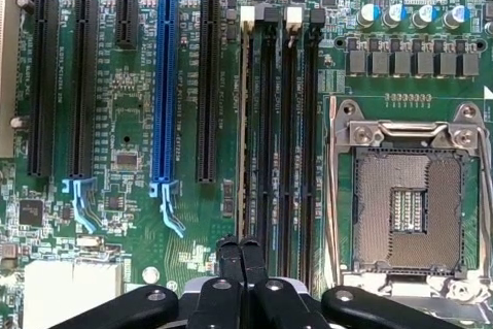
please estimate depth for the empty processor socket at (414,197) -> 7.4 inches
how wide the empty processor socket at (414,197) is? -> 1.9 inches
